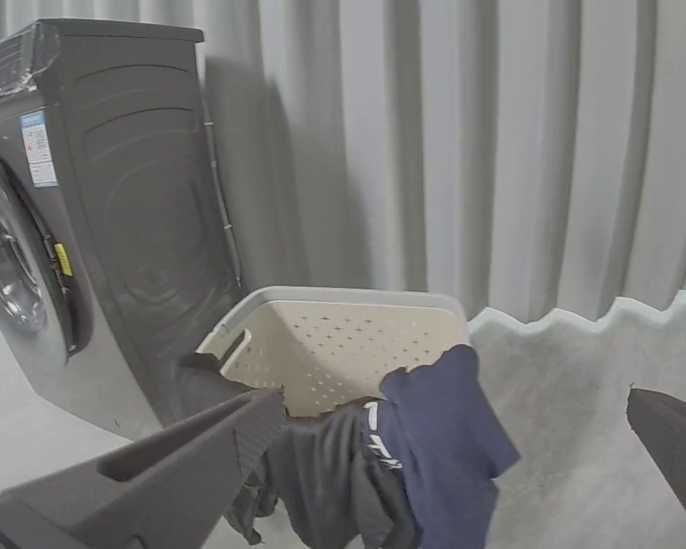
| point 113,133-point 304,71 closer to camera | Point 113,133. |
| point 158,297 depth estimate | 722 millimetres. |
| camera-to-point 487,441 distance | 388 millimetres. |
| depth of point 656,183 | 733 millimetres. |
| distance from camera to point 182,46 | 679 millimetres. |
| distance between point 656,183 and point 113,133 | 1235 millimetres. |
